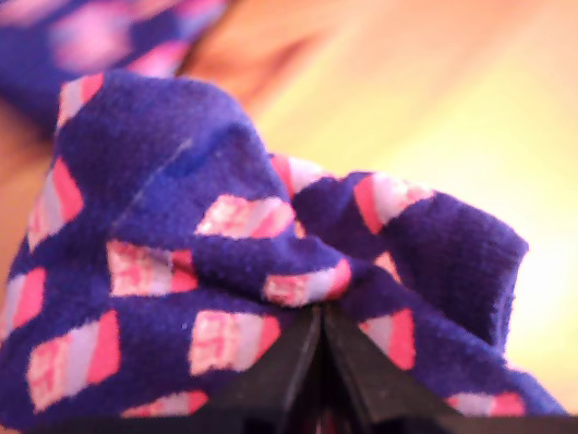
(1) Tell me the distance from the viewpoint to the surface at (223, 47).
Solution: 0.162 m.
(2) What's the camera depth reading for the surface at (143, 139)?
Solution: 0.113 m.
(3) What's the camera's distance to the surface at (322, 273)?
Solution: 0.110 m.
(4) From where this photo was taken, how far away is the surface at (418, 230)?
Solution: 0.115 m.
(5) Find the distance between the surface at (521, 44) and the camera.
Solution: 0.145 m.
